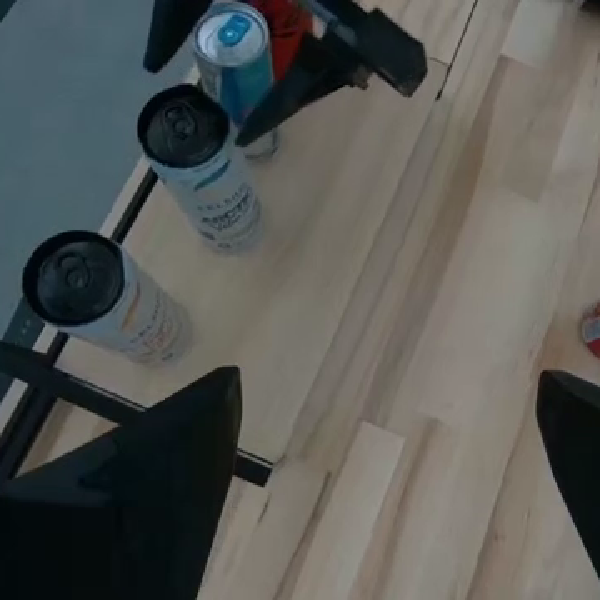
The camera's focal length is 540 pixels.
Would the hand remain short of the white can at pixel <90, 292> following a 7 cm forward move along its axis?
yes
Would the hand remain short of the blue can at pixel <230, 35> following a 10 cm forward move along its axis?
yes
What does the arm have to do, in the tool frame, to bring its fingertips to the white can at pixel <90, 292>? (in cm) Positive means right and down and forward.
(-15.3, 3.6, 17.6)
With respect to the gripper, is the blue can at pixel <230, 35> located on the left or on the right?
left
